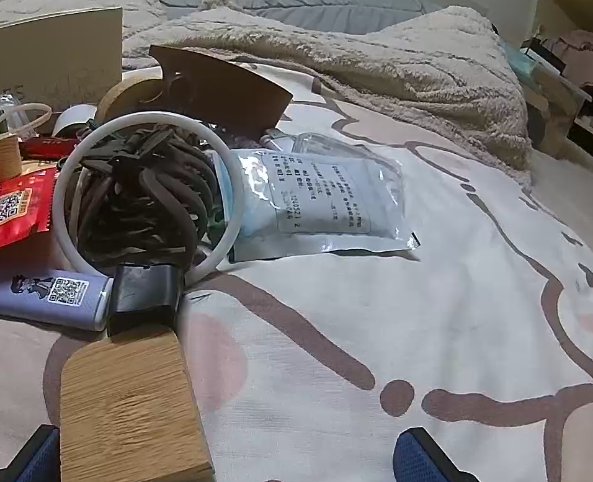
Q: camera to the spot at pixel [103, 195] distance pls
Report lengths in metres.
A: 0.140
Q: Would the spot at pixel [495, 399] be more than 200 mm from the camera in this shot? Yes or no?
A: No.
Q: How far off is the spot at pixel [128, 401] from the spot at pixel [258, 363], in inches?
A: 1.7
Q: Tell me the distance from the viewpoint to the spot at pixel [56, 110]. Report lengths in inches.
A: 10.7
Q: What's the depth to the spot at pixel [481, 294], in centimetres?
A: 17.5
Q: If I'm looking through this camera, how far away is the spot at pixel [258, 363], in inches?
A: 4.5
